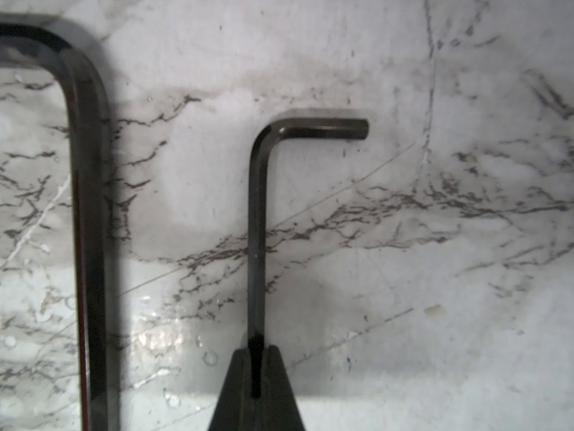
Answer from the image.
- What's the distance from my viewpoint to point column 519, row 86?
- I'd say 90 millimeters.
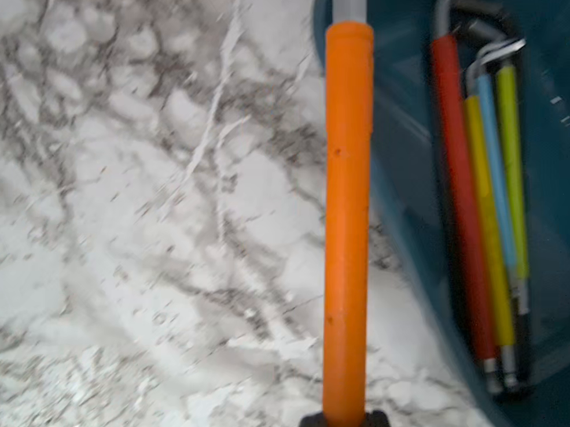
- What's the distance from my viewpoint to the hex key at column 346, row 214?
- I'd say 84 millimeters.
